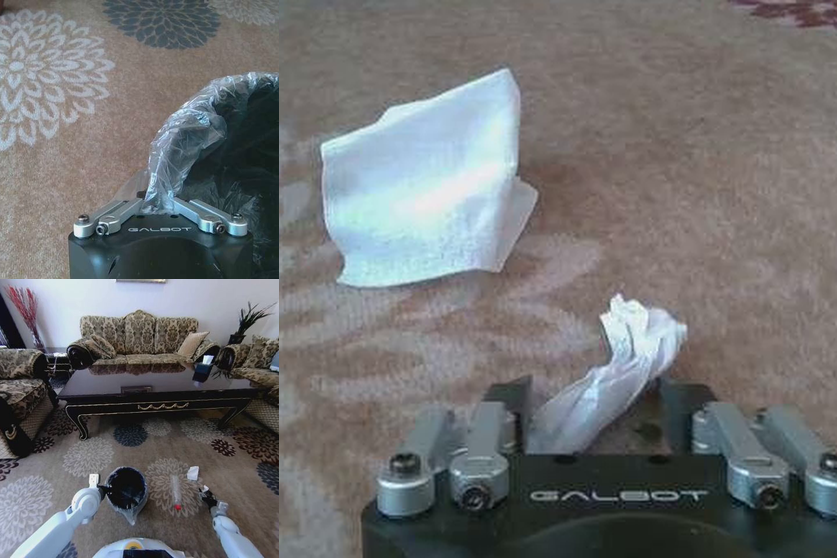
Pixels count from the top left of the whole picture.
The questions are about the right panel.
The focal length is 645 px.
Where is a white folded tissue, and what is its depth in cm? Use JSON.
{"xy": [429, 200], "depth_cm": 28.5}
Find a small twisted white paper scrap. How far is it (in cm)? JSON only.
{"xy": [623, 347], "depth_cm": 22.6}
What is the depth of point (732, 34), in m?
0.54
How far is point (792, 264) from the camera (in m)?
0.28
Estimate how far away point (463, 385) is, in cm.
23.1
